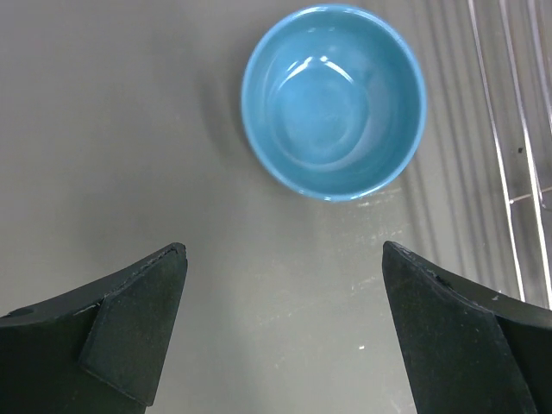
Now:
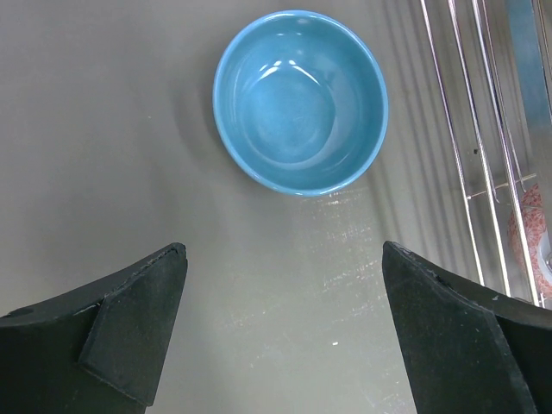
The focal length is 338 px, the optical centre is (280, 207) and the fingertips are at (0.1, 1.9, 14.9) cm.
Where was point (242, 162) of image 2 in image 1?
[269, 164]
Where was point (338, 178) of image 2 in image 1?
[370, 182]
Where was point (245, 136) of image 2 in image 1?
[273, 136]
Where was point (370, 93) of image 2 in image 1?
[406, 91]
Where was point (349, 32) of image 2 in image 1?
[385, 27]
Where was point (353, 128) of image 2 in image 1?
[387, 128]
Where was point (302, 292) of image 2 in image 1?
[329, 295]
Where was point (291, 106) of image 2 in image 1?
[322, 104]
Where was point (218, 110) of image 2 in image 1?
[246, 109]
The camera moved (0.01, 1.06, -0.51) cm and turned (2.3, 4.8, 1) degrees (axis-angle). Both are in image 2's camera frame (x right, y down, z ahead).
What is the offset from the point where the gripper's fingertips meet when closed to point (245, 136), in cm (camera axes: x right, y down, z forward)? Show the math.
Same point in image 1: (273, 136)
Lens distortion: small
Corrected for the turn = (273, 136) rotated by (-2.3, -4.8, -1) degrees = (244, 150)
Disparity in y = 150 - 136 = 14 px
Pixels from centre = 150 - 207 = -57 px
Depth = (focal length × move down - pixels from centre × move ahead) / disparity = (338 × 1.06 - (-57) × (-0.51)) / 14 = (358.28 - 29.07) / 14 = 329.21 / 14 = 23.5 cm
Right of the camera = (x - centre x) × depth / focal length = (245 - 280) × 23.5 / 338 = -2.4 cm
Down from the camera = (y - centre y) × depth / focal length = (136 - 207) × 23.5 / 338 = -4.9 cm
From the fingertips = (right, down, depth) - fingertips = (-2.4, -4.9, 23.5) - (0.1, 1.9, 14.9) = (-2.5, -6.8, 8.6) cm
If I closed now, would that point be between the fingertips? no
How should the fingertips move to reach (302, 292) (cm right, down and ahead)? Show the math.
Same point in image 1: (329, 295)
Lens distortion: small
Corrected for the turn = (329, 295) rotated by (-2.3, -4.8, -1) degrees = (302, 308)
Disparity in y = 308 - 292 = 16 px
Pixels from centre = 308 - 207 = 101 px
Depth = (focal length × move down - pixels from centre × move ahead) / disparity = (338 × 1.06 - 101 × (-0.51)) / 16 = (358.28 - (-51.51)) / 16 = 409.79 / 16 = 25.6 cm
Right of the camera = (x - centre x) × depth / focal length = (302 - 280) × 25.6 / 338 = 1.7 cm
Down from the camera = (y - centre y) × depth / focal length = (292 - 207) × 25.6 / 338 = 6.4 cm
From the fingertips = (right, down, depth) - fingertips = (1.7, 6.4, 25.6) - (0.1, 1.9, 14.9) = (1.6, 4.5, 10.7) cm
If I closed now, would that point be between the fingertips? no
